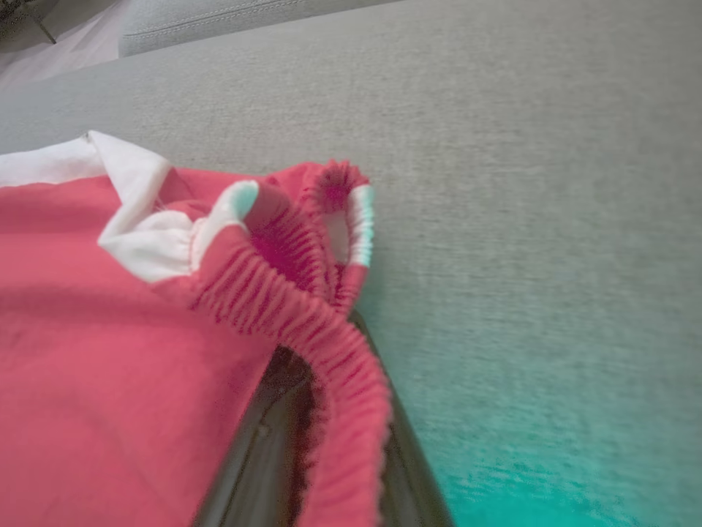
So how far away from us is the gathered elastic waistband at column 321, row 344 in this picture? 2.9 inches
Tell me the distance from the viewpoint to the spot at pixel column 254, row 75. 8.1 inches
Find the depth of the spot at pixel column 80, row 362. 4.2 inches
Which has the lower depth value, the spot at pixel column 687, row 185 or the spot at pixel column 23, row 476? the spot at pixel column 23, row 476
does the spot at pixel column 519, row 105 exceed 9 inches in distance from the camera no
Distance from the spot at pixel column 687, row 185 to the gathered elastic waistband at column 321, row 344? 4.8 inches
